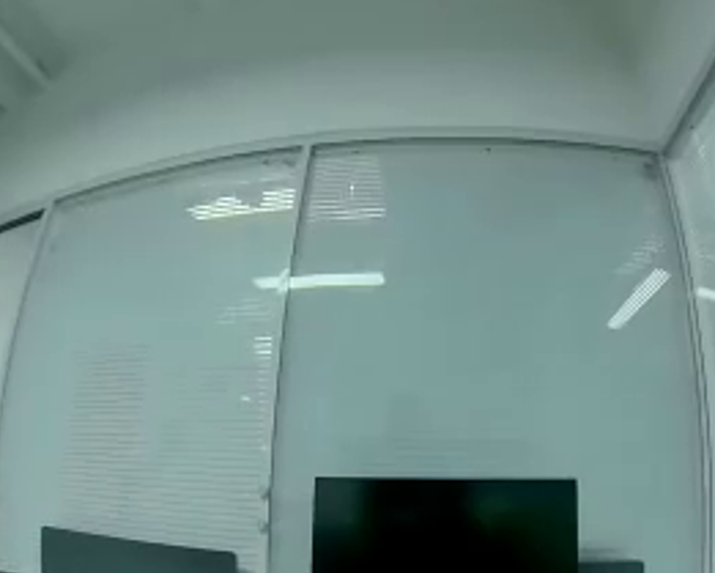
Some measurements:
From where the picture was taken, point [447, 176] is about 1.42 m away.
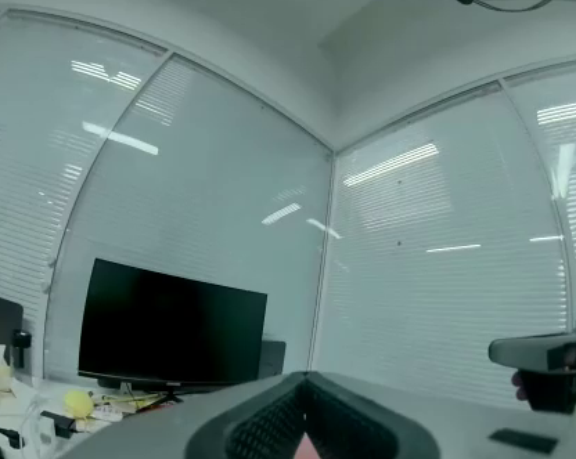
From where the picture was taken, point [416, 98] is about 1.14 m away.
